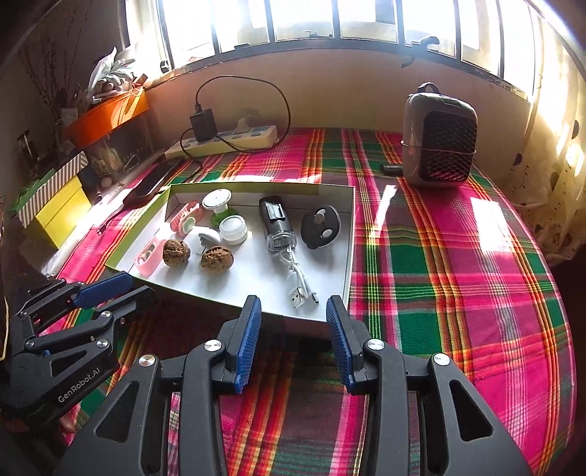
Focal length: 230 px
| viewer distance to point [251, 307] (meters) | 0.106 |
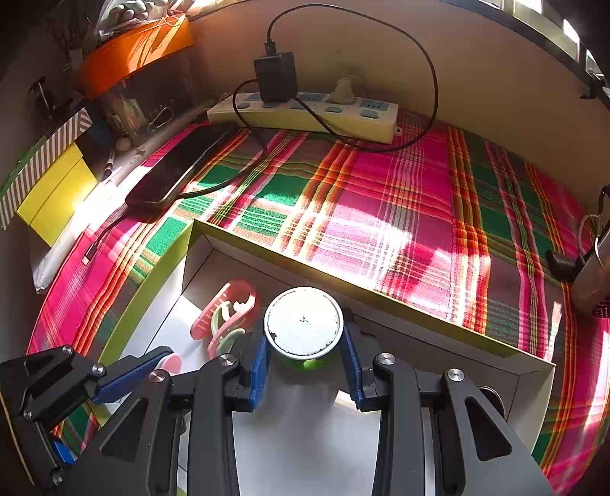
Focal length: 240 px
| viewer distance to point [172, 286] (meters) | 0.136 |
